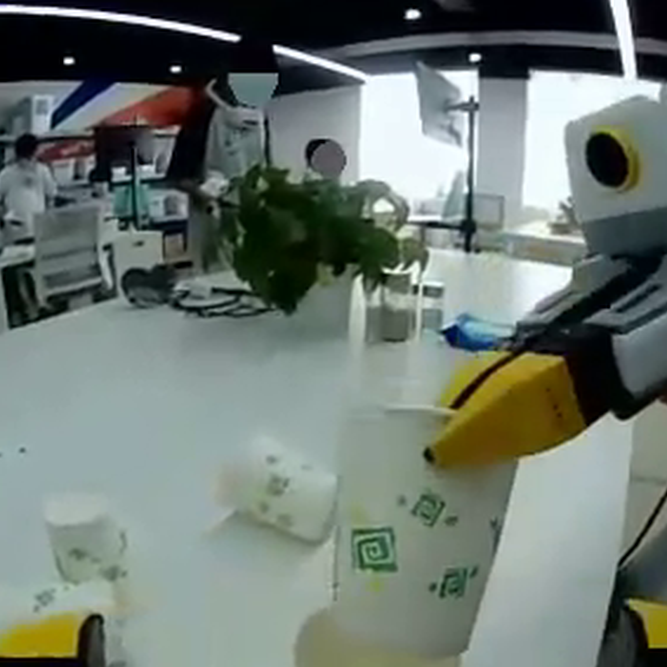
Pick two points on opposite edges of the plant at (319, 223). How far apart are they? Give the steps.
Real size: about 31.1 cm
Opposite edges: (234, 266), (388, 189)
Size in the image = sqrt((388 - 234)^2 + (266 - 189)^2) = 172 px
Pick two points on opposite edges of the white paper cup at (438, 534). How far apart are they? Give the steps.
Real size: about 5.6 cm
Opposite edges: (340, 512), (497, 548)
Size in the image = sqrt((497 - 340)^2 + (548 - 512)^2) = 161 px
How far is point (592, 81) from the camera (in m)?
4.418
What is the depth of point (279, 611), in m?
0.320
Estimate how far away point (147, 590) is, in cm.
32.6
